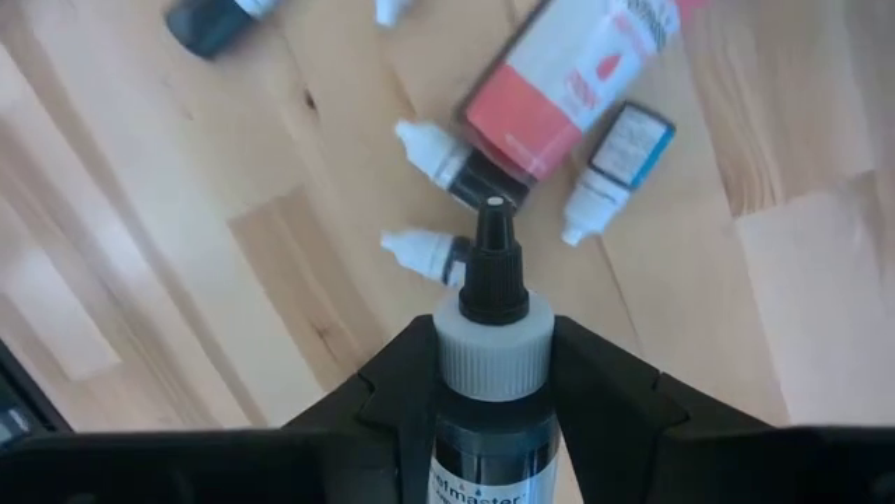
Give me the position of the bottle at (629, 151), taking the gripper's closed fingertip point as the reference, in mm along the camera axes (x right, y down, z forward).
[45, -50, 30]
